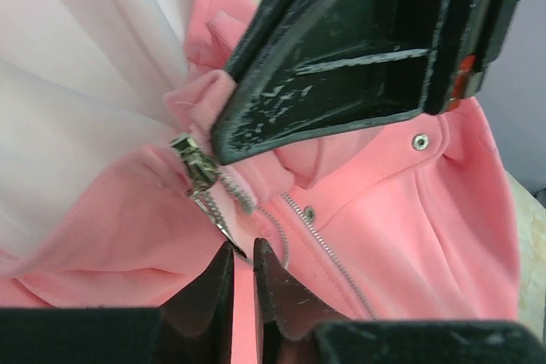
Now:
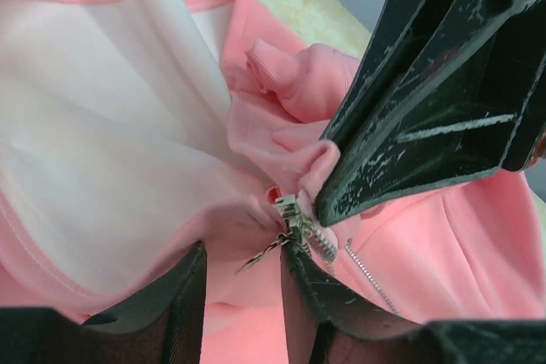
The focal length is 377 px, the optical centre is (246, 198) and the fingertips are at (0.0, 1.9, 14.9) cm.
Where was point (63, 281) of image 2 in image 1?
out of view
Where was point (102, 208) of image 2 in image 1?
[35, 168]
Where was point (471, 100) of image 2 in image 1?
[386, 37]
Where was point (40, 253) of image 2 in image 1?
out of view
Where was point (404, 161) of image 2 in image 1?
[312, 98]
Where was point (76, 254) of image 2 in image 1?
[3, 214]
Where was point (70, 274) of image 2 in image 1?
out of view
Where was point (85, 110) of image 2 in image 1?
[30, 74]
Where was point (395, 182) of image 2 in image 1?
[304, 122]
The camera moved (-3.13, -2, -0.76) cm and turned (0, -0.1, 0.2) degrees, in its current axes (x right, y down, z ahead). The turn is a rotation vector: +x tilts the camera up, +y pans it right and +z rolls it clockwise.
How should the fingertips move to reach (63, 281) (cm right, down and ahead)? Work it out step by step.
Same point in image 1: out of view, so can't triangulate
Depth by eye ≈ 16.9 cm
Right of the camera = (x - centre x) × depth / focal length = (63 - 246) × 16.9 / 377 = -8.2 cm
Down from the camera = (y - centre y) × depth / focal length = (281 - 198) × 16.9 / 377 = 3.7 cm
From the fingertips = (right, down, depth) - fingertips = (-8.2, 3.7, 16.9) - (0.0, 1.9, 14.9) = (-8.2, 1.8, 2.0) cm
Between the fingers? no
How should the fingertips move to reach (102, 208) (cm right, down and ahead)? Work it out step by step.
Same point in image 1: (35, 168)
Lens distortion: small
Corrected for the turn = (35, 168) rotated by (0, 0.1, -0.2) degrees = (36, 169)
Disparity in x = 36 - 102 = -66 px
Pixels from centre = 36 - 246 = -210 px
Depth = (focal length × move right - pixels from centre × move ahead) / disparity = (377 × (-3.13) - (-210) × (-0.76)) / (-66) = (-1180.01 - 159.6) / (-66) = -1339.61 / (-66) = 20.3 cm
Right of the camera = (x - centre x) × depth / focal length = (102 - 246) × 20.3 / 377 = -7.8 cm
Down from the camera = (y - centre y) × depth / focal length = (208 - 198) × 20.3 / 377 = 0.5 cm
From the fingertips = (right, down, depth) - fingertips = (-7.8, 0.5, 20.3) - (0.0, 1.9, 14.9) = (-7.8, -1.4, 5.4) cm
Between the fingers? no
